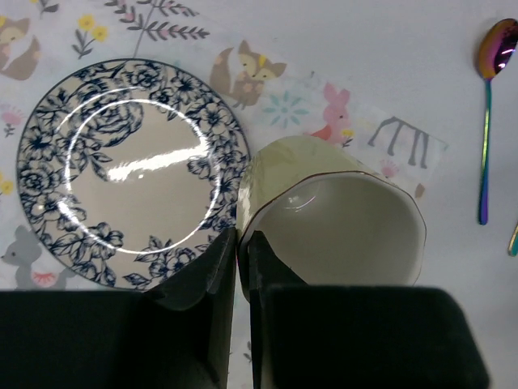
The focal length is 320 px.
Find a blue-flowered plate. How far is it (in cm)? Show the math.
Location: (133, 151)
Edge pixels: (45, 246), (213, 91)
Apparent span = √((213 - 45)² + (246 - 91)²) = 229 px
True span ≈ 21.3 cm
Depth = focal length · true span / apparent span = 320 · 21.3 / 229 = 29.8 cm
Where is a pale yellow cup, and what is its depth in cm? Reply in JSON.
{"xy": [333, 219], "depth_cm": 20.3}
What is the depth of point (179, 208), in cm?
31.4
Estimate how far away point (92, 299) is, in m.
0.033
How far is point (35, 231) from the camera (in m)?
0.289
